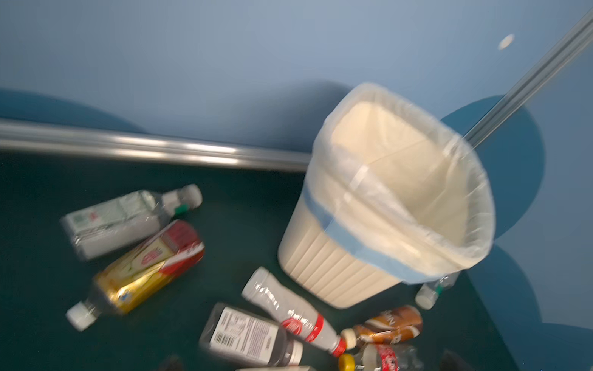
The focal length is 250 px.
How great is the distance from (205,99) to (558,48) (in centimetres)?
75.5

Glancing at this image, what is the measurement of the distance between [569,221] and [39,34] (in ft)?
3.177

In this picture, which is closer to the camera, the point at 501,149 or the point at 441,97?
the point at 441,97

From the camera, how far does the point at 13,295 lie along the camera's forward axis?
1.147 feet

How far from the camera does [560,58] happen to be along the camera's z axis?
1.856 ft

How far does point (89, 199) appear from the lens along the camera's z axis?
46.1 centimetres

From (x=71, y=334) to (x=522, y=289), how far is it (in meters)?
0.919

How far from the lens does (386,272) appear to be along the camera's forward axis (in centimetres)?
32.3

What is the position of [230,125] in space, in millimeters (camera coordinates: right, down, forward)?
(-128, -105, 523)

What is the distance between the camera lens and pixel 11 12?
12.82 inches

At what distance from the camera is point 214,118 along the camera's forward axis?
0.501 meters

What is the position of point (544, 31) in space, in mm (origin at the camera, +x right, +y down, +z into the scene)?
(515, -295, 540)

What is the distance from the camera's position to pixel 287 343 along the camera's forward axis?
390mm

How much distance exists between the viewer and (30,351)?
12.58 inches

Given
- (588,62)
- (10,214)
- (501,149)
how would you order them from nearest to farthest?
(10,214), (588,62), (501,149)

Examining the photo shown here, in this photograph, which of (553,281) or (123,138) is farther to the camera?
(553,281)

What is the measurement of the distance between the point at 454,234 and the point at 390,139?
7.05 inches

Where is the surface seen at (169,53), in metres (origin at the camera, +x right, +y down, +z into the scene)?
(-0.181, -0.173, 0.399)

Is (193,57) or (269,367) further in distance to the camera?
(193,57)

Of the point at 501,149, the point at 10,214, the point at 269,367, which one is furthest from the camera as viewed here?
the point at 501,149

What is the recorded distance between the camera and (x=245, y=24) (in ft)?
1.295

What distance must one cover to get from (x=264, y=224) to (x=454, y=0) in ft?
1.662

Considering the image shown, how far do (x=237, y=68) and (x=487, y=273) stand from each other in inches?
30.87
